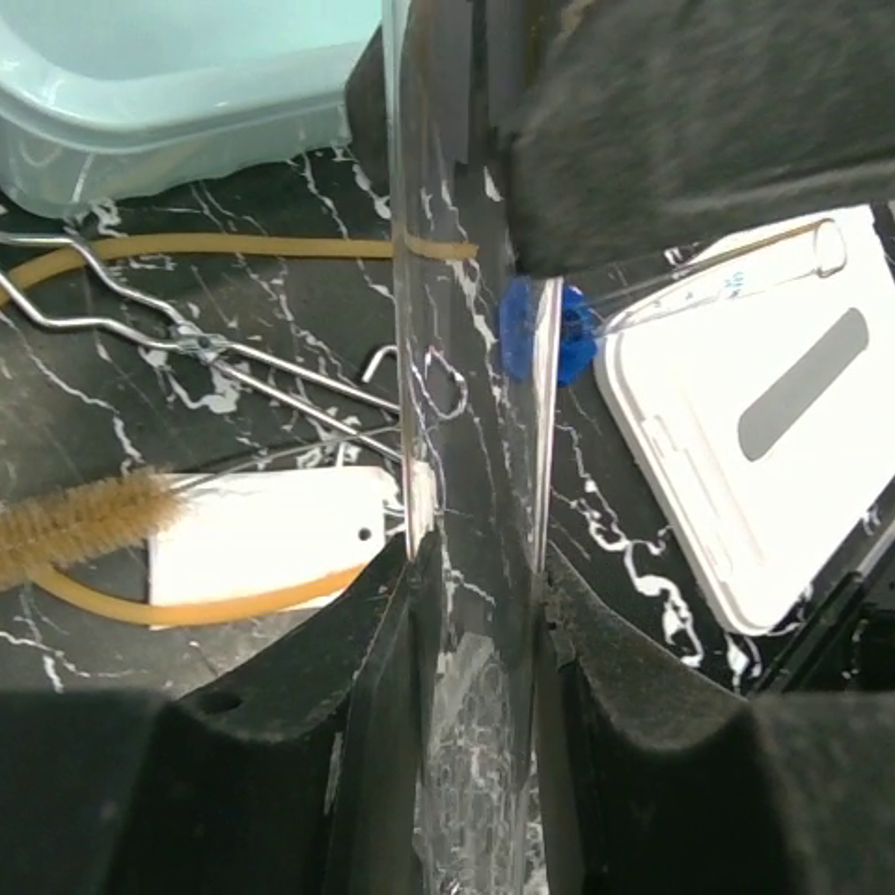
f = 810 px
Taking horizontal pixel position as a number rising toward the right, does the bristle brush at pixel <69, 526> score higher than the tube at pixel <476, 316>?

no

Cropping slivers off the image's upper edge, which object is lost sooner, the tube at pixel <476, 316> or the tag at pixel <273, 530>?

the tube

Which side of the tube at pixel <476, 316> is the inner side, facing the bristle brush at pixel <69, 526>, in the image, left or right?

left

If a sonar at the camera pinged, whose echo would come back last, the tube at pixel <476, 316> or the tag at pixel <273, 530>?

the tag

After spinning the image half a turn, is the tag at pixel <273, 530> on the right-hand side?

yes

Starting at the camera, which would the arm touch after the shorter straight move, the tag at pixel <273, 530> or the tube at pixel <476, 316>?

the tube

